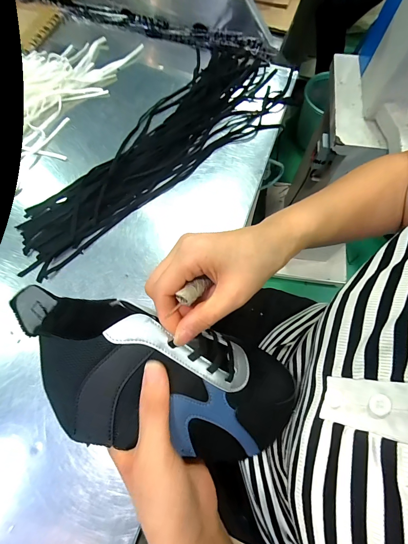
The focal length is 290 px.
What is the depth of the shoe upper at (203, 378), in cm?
24.7
